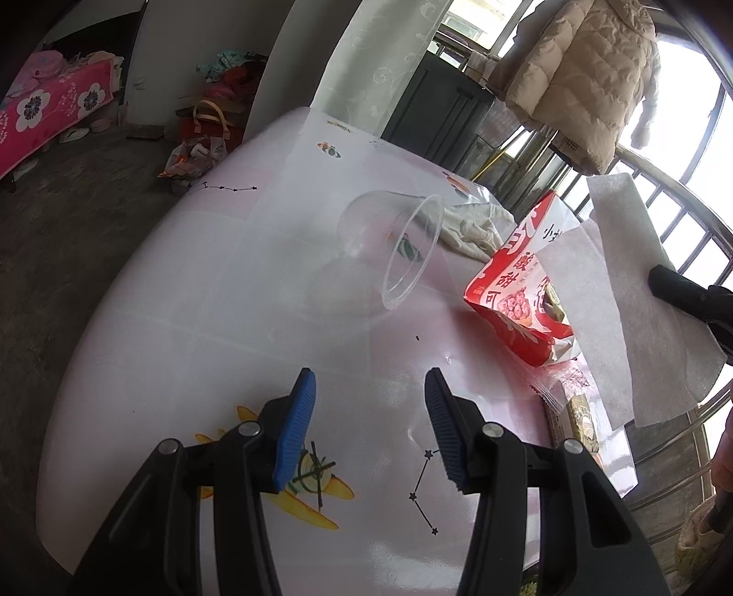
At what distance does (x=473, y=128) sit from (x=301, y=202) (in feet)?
3.158

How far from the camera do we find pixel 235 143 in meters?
0.888

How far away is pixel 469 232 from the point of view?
32.0cm

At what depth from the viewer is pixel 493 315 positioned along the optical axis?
0.218 m

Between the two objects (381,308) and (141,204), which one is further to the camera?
(141,204)

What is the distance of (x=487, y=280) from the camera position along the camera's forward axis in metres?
0.229

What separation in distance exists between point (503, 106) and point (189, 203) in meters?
1.514

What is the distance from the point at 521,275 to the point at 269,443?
25.5 cm

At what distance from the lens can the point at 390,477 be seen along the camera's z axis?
12.0cm

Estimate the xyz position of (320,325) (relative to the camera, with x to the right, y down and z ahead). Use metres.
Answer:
(-0.027, 0.009, 0.162)

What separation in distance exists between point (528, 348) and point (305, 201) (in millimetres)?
230

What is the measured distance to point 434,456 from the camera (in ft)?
0.451

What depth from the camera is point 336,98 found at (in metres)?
0.685

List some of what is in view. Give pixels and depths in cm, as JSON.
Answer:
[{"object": "red-and-white printed snack bag", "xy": [513, 293], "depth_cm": 26.3}, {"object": "pink-and-white glossy tabletop", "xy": [220, 293], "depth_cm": 14.3}, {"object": "bench", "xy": [192, 293], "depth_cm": 13.4}]

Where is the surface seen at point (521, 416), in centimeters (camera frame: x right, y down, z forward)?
(12.1, 8.5, 18.5)

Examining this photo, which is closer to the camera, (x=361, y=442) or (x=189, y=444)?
(x=189, y=444)

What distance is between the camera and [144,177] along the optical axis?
0.825 m

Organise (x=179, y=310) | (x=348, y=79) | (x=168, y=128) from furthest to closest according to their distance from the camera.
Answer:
(x=168, y=128) → (x=348, y=79) → (x=179, y=310)
